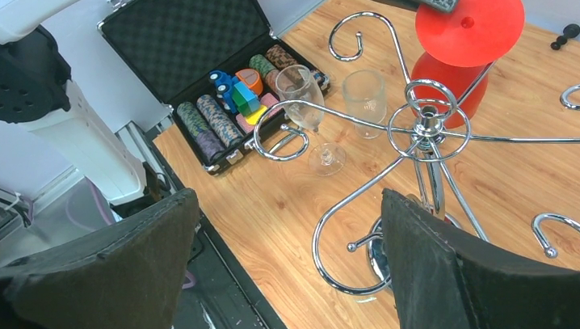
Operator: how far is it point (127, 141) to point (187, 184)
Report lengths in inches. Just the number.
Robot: 8.6
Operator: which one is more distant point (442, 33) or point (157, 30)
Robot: point (157, 30)
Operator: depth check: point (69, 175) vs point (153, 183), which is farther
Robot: point (69, 175)
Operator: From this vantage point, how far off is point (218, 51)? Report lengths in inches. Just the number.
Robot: 30.1
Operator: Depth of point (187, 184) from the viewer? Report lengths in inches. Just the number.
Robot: 27.6
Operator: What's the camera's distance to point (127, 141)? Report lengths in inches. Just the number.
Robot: 31.7
